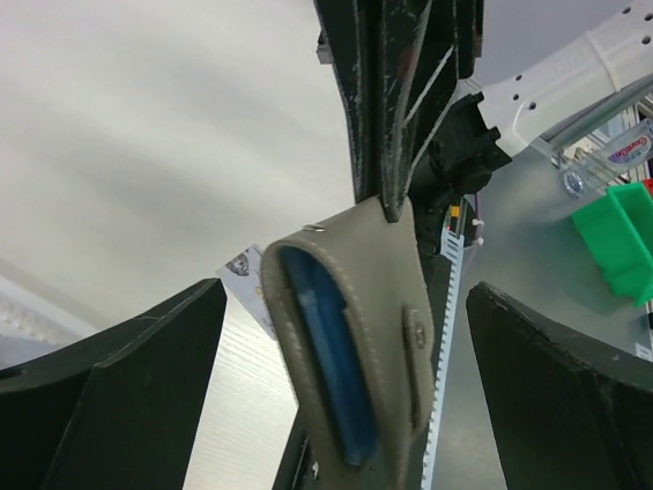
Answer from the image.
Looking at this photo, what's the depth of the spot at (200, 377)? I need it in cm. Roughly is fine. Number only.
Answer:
13
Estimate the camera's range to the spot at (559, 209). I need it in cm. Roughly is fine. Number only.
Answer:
74
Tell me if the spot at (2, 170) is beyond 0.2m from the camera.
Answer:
Yes.
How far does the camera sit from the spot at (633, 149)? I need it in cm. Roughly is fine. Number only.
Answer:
68
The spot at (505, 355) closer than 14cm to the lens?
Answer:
Yes.
